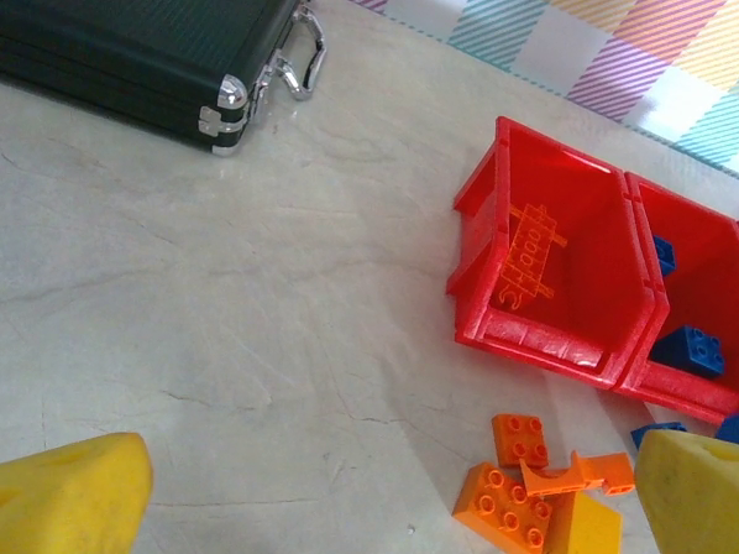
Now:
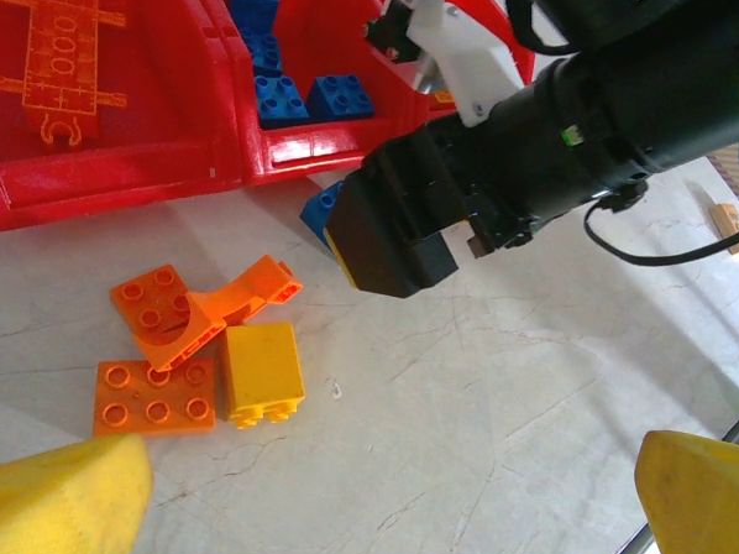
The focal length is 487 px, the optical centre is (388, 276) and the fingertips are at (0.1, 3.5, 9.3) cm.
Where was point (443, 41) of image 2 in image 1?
out of view
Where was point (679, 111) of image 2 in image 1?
out of view
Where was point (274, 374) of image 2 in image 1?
[599, 548]
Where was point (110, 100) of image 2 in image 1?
[544, 291]
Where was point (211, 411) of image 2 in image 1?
[541, 545]
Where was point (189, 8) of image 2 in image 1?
[638, 262]
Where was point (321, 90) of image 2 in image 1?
[686, 336]
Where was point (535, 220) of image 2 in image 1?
out of view
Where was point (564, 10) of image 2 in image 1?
out of view
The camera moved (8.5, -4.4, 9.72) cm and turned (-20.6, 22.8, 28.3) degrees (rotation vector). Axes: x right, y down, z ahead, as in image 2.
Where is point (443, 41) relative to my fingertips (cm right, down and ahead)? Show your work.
In image 1: out of view, so can't triangulate
Depth ≈ 20.7 cm
Right of the camera = (x - centre x) * depth / focal length = (443 - 388) * 20.7 / 487 = 2.3 cm
Down from the camera = (y - centre y) * depth / focal length = (41 - 276) * 20.7 / 487 = -10.0 cm
From the fingertips = (right, down, depth) - fingertips = (2.3, -10.0, 20.7) - (0.1, 3.5, 9.3) = (2.2, -13.5, 11.4) cm
If I closed now, would that point be between the fingertips? no
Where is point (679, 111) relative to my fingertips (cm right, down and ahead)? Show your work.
In image 1: out of view, so can't triangulate
Depth ≈ 15.5 cm
Right of the camera = (x - centre x) * depth / focal length = (679 - 388) * 15.5 / 487 = 9.3 cm
Down from the camera = (y - centre y) * depth / focal length = (111 - 276) * 15.5 / 487 = -5.3 cm
From the fingertips = (right, down, depth) - fingertips = (9.3, -5.3, 15.5) - (0.1, 3.5, 9.3) = (9.2, -8.8, 6.2) cm
If I closed now, would that point be between the fingertips? no
